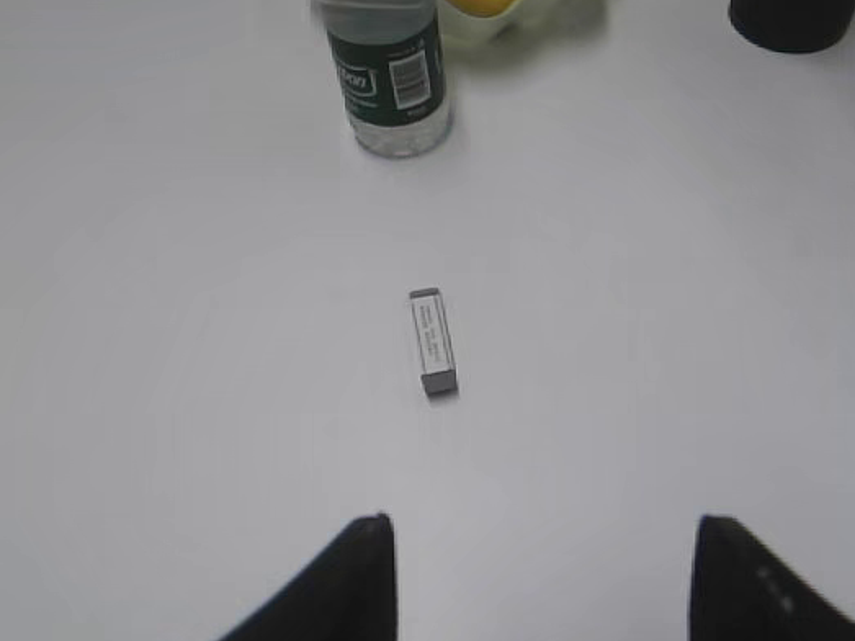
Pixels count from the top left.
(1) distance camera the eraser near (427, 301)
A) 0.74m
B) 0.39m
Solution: B
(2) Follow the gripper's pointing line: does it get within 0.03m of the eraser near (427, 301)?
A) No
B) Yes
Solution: A
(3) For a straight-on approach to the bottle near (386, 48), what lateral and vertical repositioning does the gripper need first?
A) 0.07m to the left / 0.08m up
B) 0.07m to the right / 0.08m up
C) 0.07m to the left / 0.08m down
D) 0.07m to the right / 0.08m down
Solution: A
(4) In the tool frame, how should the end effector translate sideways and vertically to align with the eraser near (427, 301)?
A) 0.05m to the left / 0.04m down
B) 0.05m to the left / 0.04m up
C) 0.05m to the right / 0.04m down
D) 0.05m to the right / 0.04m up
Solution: A
